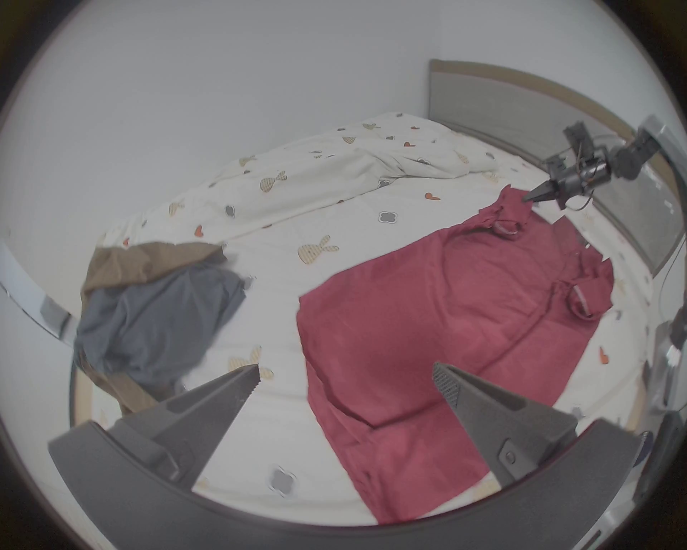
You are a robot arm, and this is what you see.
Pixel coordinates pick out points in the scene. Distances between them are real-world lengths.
1. Say how far the point at 205,248 is from the point at 427,245. No need to be exact. Use a full sentence.
The straight-line distance between the point at 205,248 and the point at 427,245 is 45 centimeters.
2. Say how far the point at 443,219 is from the point at 386,415. No need to be exact. Use a full sentence.
The straight-line distance between the point at 443,219 and the point at 386,415 is 39 centimeters.
3. Say how far the point at 461,318 is from the point at 468,304. No need to be exact. Use a full sentence.
The straight-line distance between the point at 461,318 and the point at 468,304 is 3 centimeters.
4. From the camera, how far is the point at 386,415? No need to be exact. Use a full sentence.
As far as I can tell, the point at 386,415 is 19 centimeters from the camera.
5. Is the point at 427,245 more remote from the camera than the point at 461,318? Answer yes or no.
yes
6. Which is closest to the camera between the point at 468,304 and the point at 443,219? Use a full sentence.
The point at 468,304 and the point at 443,219 differ in depth, and the closer of them is the point at 468,304.
7. Has the point at 205,248 got more than 20 centimeters of space between it and the camera? Answer yes or no.
yes
8. In this picture, how far from the camera is the point at 311,272? No need to be exact. Use a full sentence.
The distance from the camera to the point at 311,272 is 35 centimeters.
